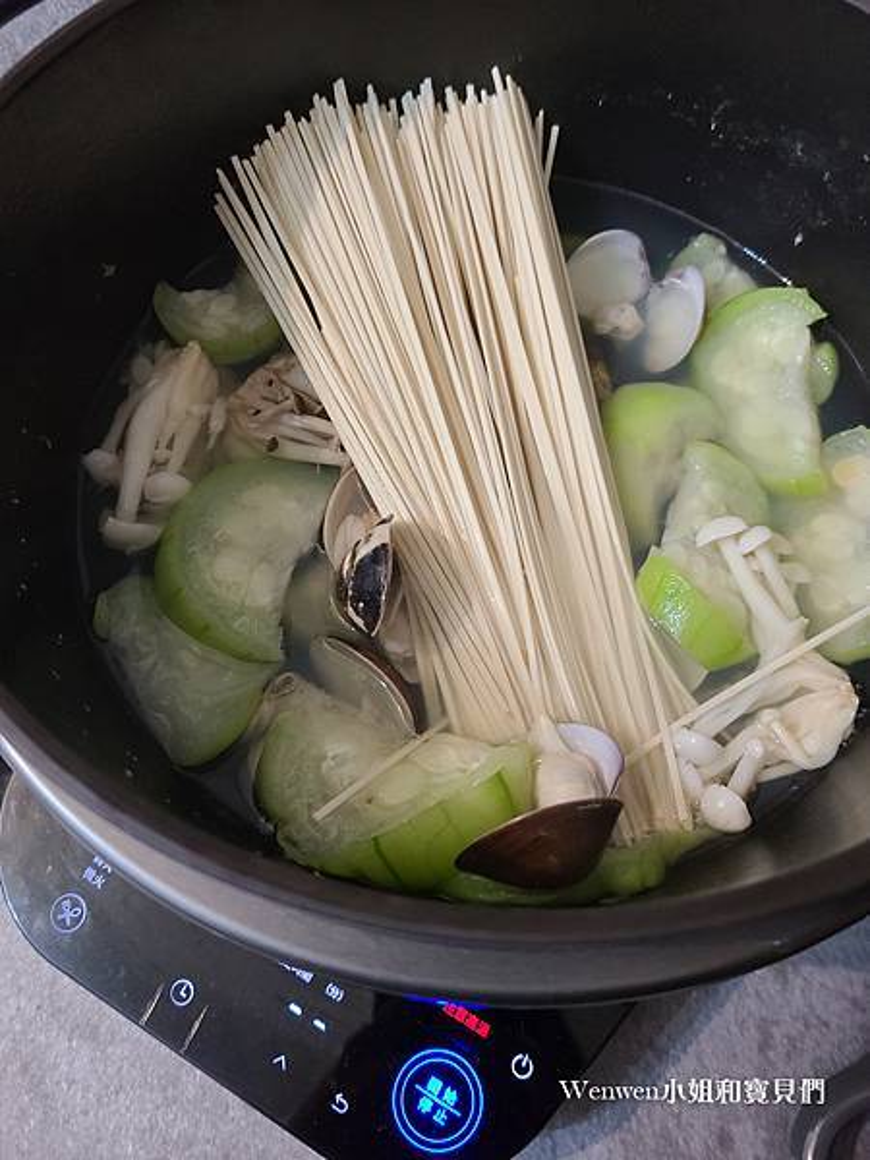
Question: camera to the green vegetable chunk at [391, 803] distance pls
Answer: 409 mm.

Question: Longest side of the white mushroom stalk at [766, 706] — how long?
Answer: 79 mm.

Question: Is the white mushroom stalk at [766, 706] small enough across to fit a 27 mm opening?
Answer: No.

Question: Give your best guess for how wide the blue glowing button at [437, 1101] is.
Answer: 26 mm.

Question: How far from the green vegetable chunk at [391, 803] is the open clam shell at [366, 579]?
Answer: 59 mm.

